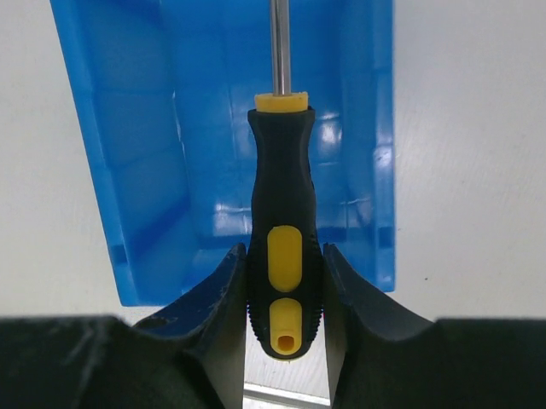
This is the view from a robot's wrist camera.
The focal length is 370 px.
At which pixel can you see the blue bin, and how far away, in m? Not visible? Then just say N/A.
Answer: (142,153), 0.230 metres
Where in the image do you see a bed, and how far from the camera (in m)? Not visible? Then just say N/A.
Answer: N/A
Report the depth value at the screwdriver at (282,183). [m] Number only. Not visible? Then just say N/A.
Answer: 0.123
